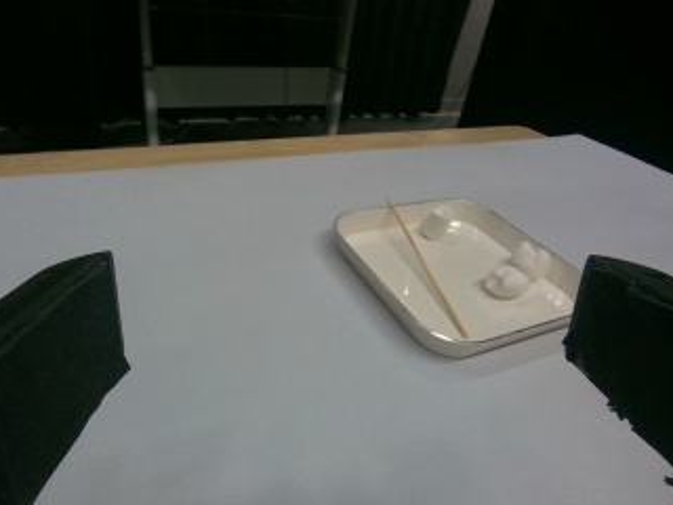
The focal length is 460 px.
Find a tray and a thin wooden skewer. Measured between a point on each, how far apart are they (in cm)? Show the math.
Tray: pixel (463, 257), depth ~ 35.7 cm
Thin wooden skewer: pixel (444, 299), depth ~ 30.6 cm
Difference in the image plane ~ 4.1 cm
Depth difference = 35.7 - 30.6 = 5.1 cm
Distance = sqrt(difference in the image plane**2 + depth difference**2) = sqrt(4.1**2 + 5.1**2) = 6.5 cm
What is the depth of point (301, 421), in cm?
22.1
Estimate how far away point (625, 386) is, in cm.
7.2
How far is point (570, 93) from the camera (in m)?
1.127
